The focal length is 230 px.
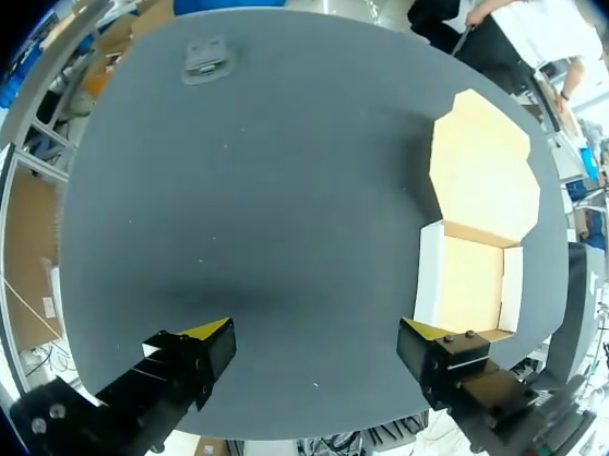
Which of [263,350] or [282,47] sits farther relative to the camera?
[282,47]

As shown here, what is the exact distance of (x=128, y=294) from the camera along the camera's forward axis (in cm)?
20.0

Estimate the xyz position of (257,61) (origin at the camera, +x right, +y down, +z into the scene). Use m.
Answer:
(-0.072, -0.245, 0.267)

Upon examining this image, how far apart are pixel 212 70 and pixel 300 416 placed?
46.9 centimetres

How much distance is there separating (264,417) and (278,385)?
5.2cm

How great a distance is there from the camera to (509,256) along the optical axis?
0.264 m

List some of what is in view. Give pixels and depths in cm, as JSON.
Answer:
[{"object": "bench", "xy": [230, 170], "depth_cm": 23.8}]

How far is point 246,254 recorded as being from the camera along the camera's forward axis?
8.94 inches

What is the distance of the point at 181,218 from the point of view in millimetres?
223

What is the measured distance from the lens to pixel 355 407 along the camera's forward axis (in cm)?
21.4

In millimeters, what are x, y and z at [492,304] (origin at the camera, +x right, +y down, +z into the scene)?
(300, 118, 260)

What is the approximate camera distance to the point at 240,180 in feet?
0.779

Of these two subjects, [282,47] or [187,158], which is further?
[282,47]

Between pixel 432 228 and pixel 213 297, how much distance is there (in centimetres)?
25.2

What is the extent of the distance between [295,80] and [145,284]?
315mm

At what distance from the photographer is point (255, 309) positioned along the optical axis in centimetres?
22.0

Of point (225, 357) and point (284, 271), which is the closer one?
point (225, 357)

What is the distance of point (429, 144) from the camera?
0.926 feet
